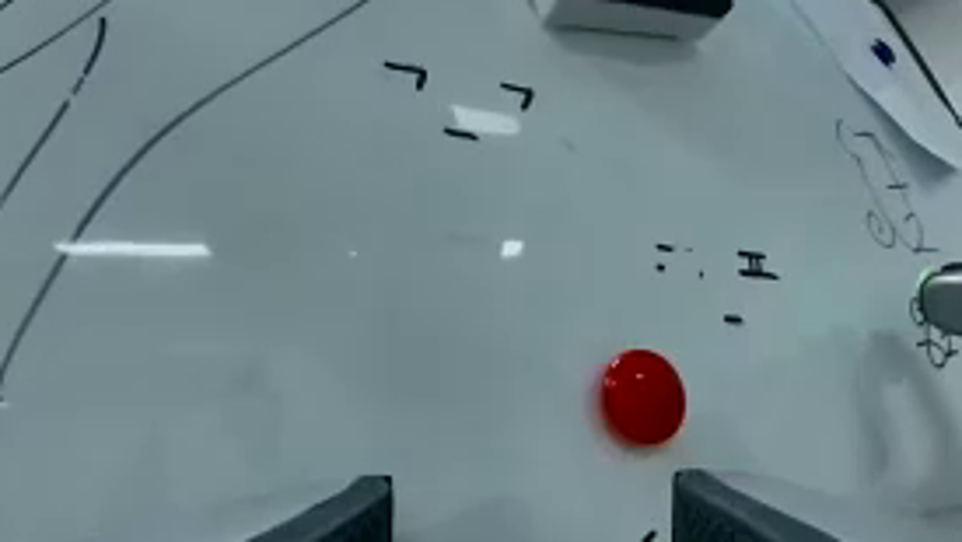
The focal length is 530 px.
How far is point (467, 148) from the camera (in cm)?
18.4
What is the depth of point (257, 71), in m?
0.16
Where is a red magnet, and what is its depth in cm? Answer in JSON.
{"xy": [645, 400], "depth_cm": 15.5}
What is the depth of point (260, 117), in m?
0.16
